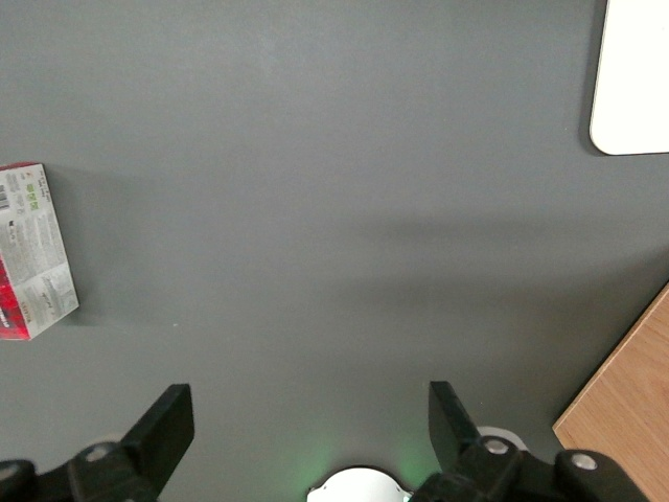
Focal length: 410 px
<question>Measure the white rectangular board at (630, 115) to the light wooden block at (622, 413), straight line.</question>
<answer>Looks like 14.7 inches.</answer>
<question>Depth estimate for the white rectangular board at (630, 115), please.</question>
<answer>About 18.8 inches.</answer>
